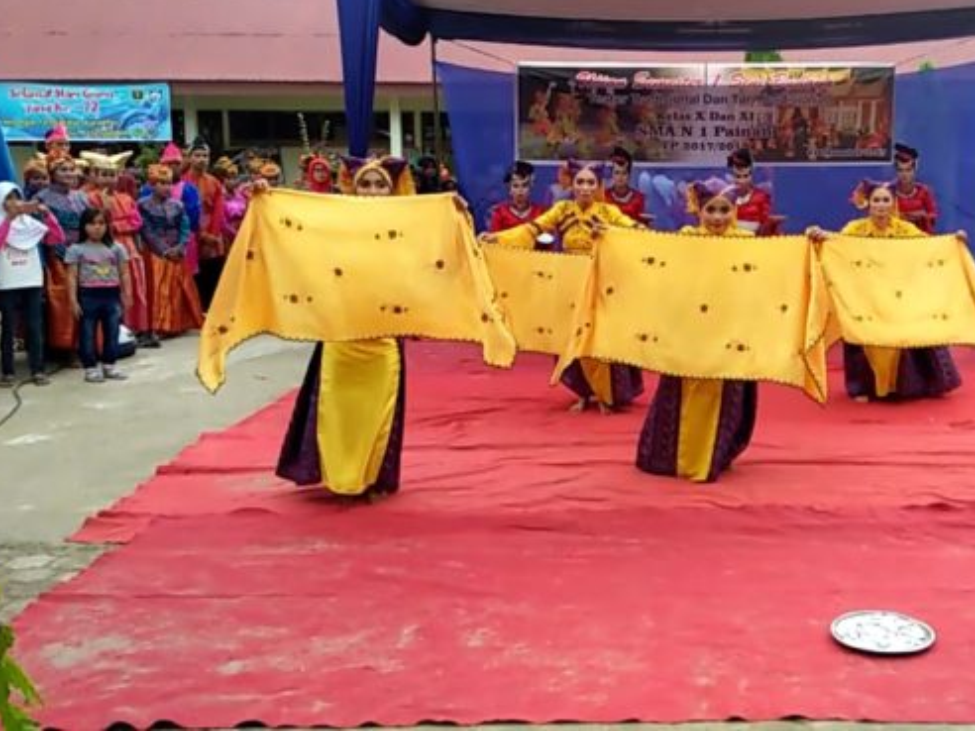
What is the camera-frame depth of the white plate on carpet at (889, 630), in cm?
301.8
